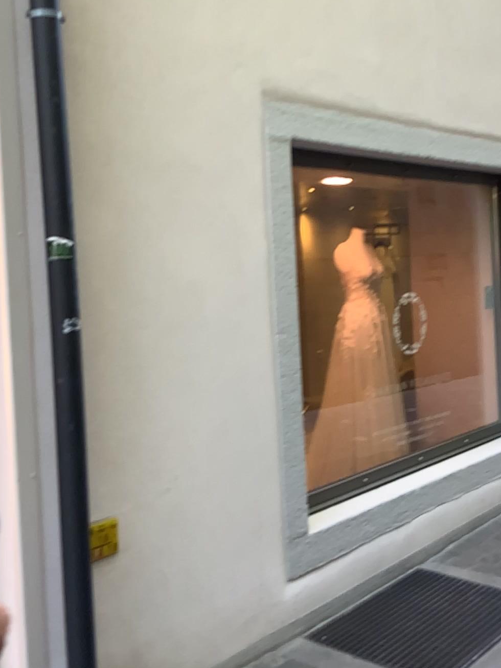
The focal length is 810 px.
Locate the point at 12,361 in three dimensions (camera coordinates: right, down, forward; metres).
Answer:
(-0.72, 0.08, 2.46)

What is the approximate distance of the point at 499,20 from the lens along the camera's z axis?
4.74 meters

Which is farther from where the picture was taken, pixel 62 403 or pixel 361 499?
pixel 361 499

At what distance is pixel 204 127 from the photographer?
9.88 ft

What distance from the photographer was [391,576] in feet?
12.9

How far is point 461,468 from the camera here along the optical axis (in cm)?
455

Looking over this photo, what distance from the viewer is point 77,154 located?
8.52 ft

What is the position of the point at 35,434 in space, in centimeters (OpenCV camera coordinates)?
(-65, 30, 247)

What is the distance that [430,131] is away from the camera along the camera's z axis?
4184mm

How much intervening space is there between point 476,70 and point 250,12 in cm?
189

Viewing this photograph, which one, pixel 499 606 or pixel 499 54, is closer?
pixel 499 606

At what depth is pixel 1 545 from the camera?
106 inches

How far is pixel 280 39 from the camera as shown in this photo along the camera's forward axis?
3.33m

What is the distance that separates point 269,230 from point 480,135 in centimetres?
187

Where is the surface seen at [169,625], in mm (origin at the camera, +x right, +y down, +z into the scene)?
(-283, 1021, 2919)

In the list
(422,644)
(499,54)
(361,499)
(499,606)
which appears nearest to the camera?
(422,644)

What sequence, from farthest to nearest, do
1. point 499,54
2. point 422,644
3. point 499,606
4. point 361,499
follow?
point 499,54
point 361,499
point 499,606
point 422,644

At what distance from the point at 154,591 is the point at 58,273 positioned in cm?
119

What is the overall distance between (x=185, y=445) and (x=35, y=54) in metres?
1.43

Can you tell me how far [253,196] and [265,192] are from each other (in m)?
0.08

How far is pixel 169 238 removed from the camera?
288 centimetres

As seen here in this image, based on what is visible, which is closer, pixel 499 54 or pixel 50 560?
pixel 50 560

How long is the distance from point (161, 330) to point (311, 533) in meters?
1.26
